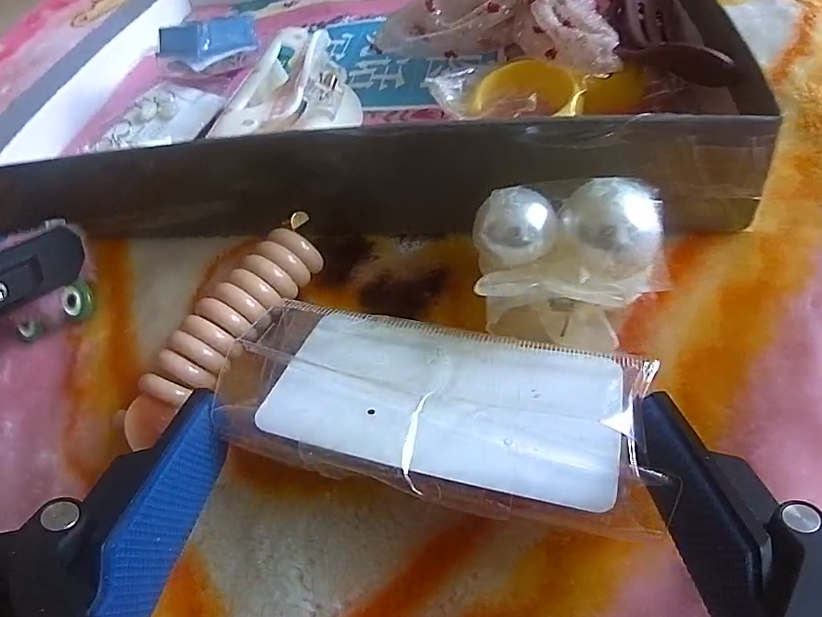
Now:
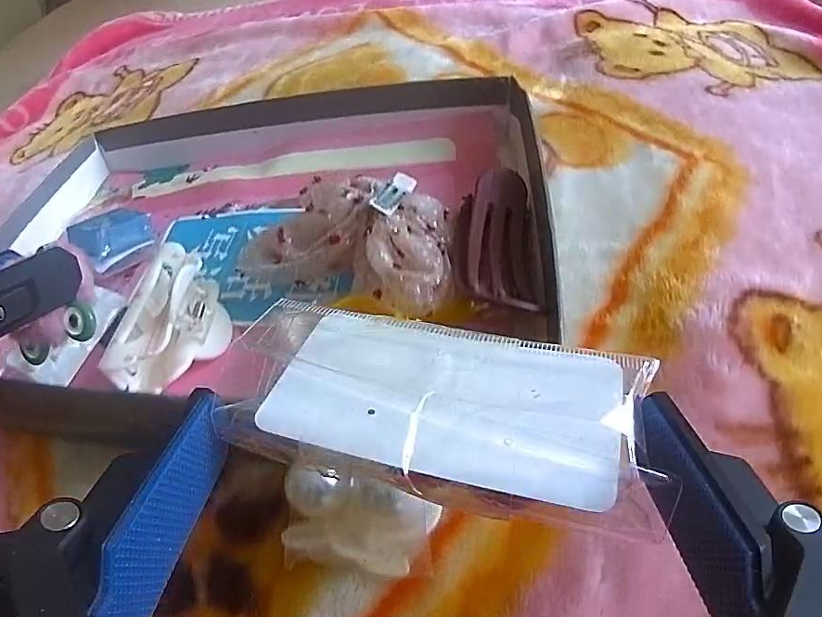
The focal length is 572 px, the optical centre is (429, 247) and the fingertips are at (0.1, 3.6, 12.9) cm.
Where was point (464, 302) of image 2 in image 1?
[636, 77]
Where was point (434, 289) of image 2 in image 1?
[614, 51]
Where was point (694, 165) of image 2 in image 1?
[816, 11]
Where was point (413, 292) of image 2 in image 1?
[593, 51]
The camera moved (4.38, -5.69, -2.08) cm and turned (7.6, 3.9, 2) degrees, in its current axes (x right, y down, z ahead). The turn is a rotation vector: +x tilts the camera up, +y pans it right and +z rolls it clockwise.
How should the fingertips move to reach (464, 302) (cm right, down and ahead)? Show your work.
Match in image 1: (636, 77)
Lens distortion: too large to triangulate
Depth by eye ≈ 21.4 cm
Right of the camera = (x - centre x) * depth / focal length = (464 - 429) * 21.4 / 572 = 1.3 cm
Down from the camera = (y - centre y) * depth / focal length = (302 - 247) * 21.4 / 572 = 2.1 cm
Offset = (right, down, depth) - fingertips = (1.3, 2.1, 21.4) - (0.1, 3.6, 12.9) = (1.2, -1.5, 8.5) cm
Would closing now pinch that exact spot? no
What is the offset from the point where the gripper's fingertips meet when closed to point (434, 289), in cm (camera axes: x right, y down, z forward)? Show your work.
Match in image 1: (614, 51)
Lens distortion: too large to triangulate
Depth by eye ≈ 20.3 cm
Right of the camera = (x - centre x) * depth / focal length = (434 - 429) * 20.3 / 572 = 0.2 cm
Down from the camera = (y - centre y) * depth / focal length = (289 - 247) * 20.3 / 572 = 1.5 cm
Offset = (right, down, depth) - fingertips = (0.2, 1.5, 20.3) - (0.1, 3.6, 12.9) = (0.1, -2.1, 7.4) cm
Would closing now pinch that exact spot? no
